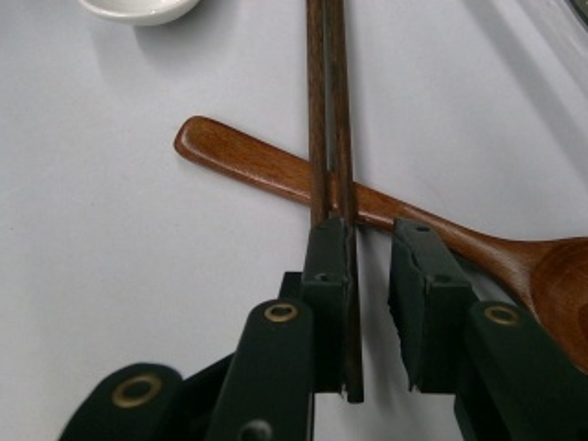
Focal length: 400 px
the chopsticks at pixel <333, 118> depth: 12.4 cm
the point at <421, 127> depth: 12.9 cm
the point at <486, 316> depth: 6.4 cm
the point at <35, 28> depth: 17.1 cm
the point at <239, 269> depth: 12.8 cm
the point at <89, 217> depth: 14.2 cm
